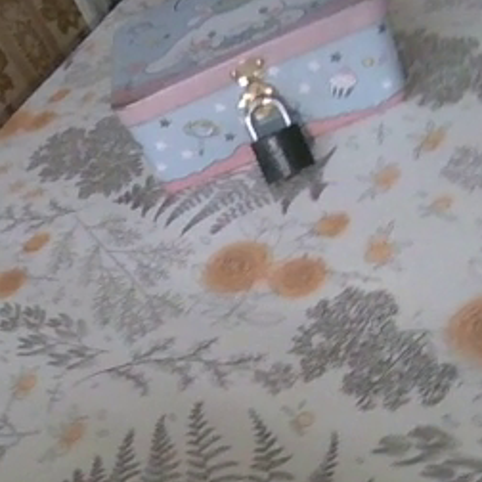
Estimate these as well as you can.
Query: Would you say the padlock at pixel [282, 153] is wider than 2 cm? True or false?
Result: true
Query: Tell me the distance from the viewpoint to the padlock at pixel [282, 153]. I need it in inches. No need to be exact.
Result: 18
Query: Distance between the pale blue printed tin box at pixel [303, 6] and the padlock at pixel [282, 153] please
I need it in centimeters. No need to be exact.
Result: 9
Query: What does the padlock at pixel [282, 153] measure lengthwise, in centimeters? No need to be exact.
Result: 5
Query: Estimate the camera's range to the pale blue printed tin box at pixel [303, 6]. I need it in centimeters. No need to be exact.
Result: 45
